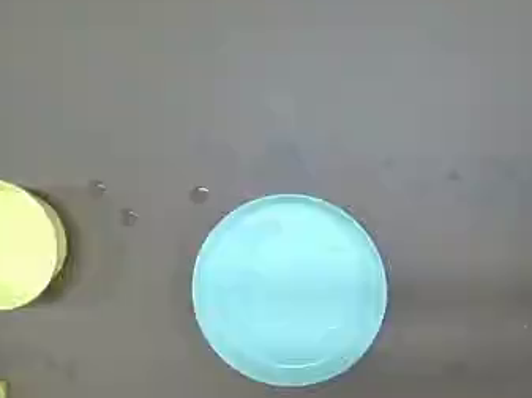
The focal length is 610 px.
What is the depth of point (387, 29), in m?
0.556
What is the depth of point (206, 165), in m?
0.579
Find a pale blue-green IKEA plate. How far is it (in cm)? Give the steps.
Location: (289, 277)
Opposite edges: (193, 290), (385, 290)
Apparent span = 385 - 193 = 192 px
True span ≈ 18.3 cm
Depth = focal length · true span / apparent span = 610 · 18.3 / 192 = 58.1 cm
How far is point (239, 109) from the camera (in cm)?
57.0
